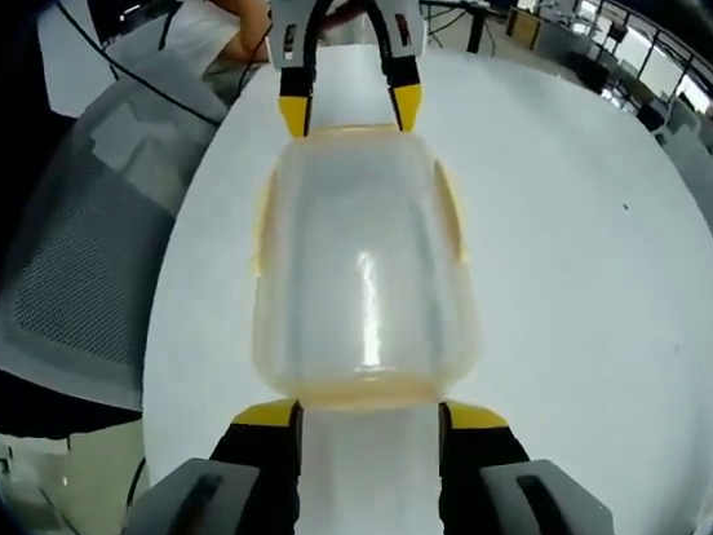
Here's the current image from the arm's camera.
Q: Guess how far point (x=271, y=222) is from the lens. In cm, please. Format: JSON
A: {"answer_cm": 23.1}
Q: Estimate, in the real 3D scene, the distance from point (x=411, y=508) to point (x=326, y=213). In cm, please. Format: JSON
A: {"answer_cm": 23.9}
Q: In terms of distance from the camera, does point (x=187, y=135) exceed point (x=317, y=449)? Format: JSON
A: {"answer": true}
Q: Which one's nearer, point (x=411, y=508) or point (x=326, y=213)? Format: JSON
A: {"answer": "point (x=411, y=508)"}
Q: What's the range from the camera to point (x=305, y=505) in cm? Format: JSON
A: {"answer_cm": 13.5}
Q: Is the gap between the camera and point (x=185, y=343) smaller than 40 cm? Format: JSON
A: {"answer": true}
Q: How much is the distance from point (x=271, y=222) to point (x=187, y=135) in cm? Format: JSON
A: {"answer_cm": 25.3}
